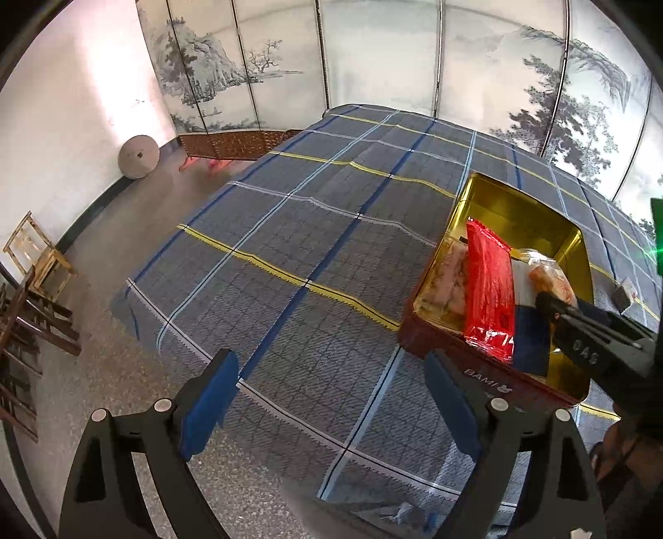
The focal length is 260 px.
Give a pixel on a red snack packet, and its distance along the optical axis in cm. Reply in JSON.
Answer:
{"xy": [491, 290], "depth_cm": 16.0}

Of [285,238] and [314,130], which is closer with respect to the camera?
[285,238]

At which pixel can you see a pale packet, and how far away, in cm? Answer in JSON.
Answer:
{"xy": [449, 278], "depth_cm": 18.8}

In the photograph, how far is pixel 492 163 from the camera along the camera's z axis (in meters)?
0.373

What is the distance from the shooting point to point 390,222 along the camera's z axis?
0.923ft

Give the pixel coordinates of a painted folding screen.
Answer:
[373,54]

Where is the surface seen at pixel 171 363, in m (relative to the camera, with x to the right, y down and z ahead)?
(-0.150, 0.077, 0.198)

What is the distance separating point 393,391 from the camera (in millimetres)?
176

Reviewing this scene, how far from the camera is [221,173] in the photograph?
1.669 metres

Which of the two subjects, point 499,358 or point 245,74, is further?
point 245,74

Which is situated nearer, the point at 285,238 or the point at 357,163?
the point at 285,238

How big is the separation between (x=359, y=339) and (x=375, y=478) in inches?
4.36

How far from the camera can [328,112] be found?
21.59 inches

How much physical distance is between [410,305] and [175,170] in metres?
2.473

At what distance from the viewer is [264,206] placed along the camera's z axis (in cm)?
31.9

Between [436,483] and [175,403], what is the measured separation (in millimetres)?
173

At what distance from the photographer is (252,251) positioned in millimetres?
271

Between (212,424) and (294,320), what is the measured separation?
0.147 metres

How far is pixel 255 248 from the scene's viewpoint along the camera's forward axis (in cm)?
27.2

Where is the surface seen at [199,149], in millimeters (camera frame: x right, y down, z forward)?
(-1040, -1052, 1635)
